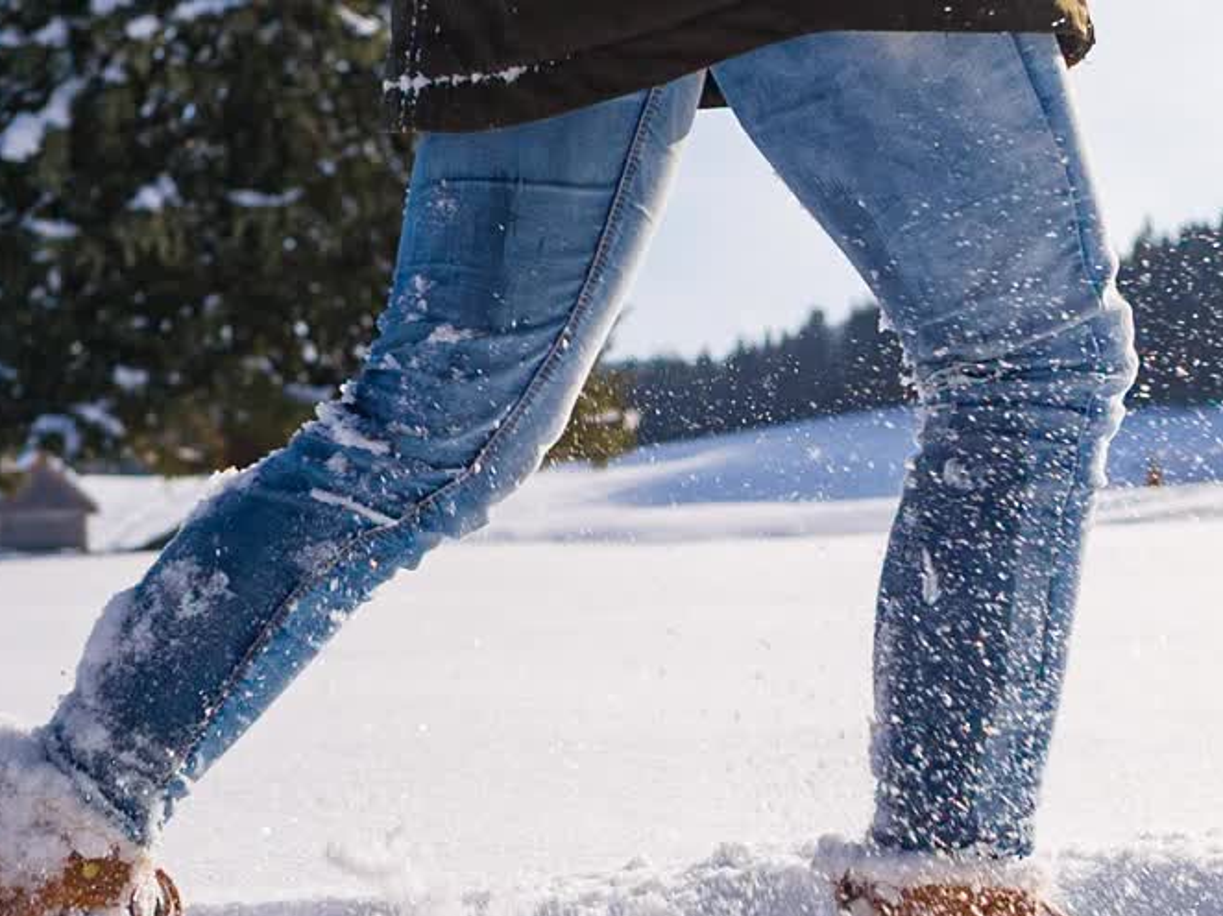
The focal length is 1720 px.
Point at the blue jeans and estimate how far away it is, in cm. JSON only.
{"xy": [534, 337], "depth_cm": 129.3}
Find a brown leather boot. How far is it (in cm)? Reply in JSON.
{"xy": [56, 915], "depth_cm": 126.5}
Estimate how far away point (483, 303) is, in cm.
128.7
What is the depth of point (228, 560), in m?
1.27
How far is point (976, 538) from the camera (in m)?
1.30
